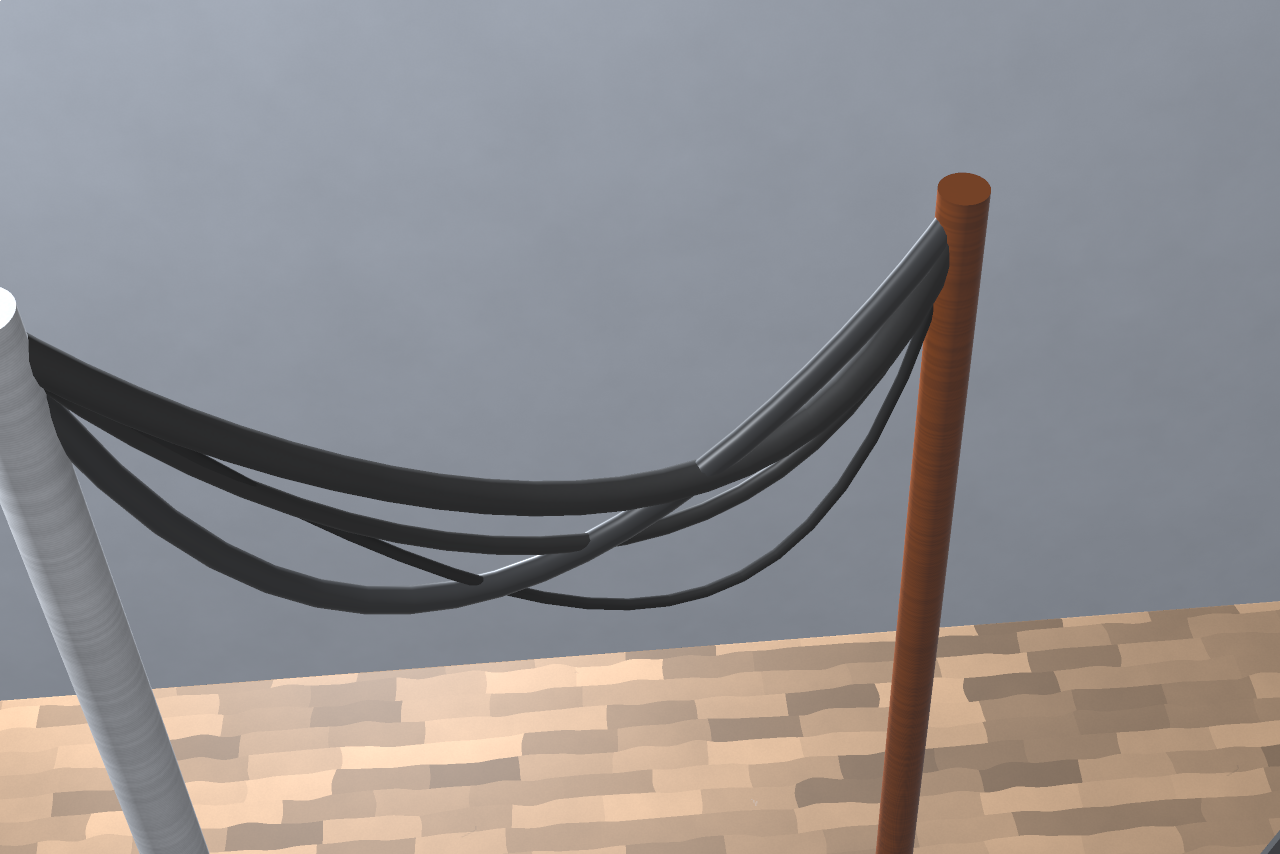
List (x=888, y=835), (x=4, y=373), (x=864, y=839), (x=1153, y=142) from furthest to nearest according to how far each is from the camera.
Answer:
(x=1153, y=142) > (x=864, y=839) > (x=888, y=835) > (x=4, y=373)

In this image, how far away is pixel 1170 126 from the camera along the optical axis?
1097 millimetres

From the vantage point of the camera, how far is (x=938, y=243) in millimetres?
469

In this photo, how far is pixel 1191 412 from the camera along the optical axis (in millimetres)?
1264

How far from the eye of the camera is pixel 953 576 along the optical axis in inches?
53.74

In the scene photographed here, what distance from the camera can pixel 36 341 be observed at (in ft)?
1.31

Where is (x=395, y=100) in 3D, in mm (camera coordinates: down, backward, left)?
(-178, -1047, 133)

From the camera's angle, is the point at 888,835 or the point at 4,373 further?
the point at 888,835

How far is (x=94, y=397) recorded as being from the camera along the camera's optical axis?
16.10 inches

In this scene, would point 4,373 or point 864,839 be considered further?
point 864,839

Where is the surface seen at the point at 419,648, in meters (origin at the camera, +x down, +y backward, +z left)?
(0.159, -1.380, 0.159)

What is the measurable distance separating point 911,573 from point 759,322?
632 mm

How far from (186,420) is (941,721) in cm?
51.5

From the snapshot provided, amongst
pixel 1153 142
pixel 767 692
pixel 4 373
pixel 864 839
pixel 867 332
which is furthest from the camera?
pixel 1153 142

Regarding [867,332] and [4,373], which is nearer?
[4,373]

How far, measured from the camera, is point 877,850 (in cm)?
66.6

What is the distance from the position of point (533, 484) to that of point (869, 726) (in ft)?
1.38

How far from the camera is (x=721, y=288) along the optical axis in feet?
3.80

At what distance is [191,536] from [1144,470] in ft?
3.16

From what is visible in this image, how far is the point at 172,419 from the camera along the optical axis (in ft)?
1.38

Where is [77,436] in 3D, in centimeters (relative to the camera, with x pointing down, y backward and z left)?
(0.2, -41.6, 12.2)

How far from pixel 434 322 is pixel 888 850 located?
58.4 centimetres

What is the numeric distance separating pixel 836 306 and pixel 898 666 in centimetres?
60.6
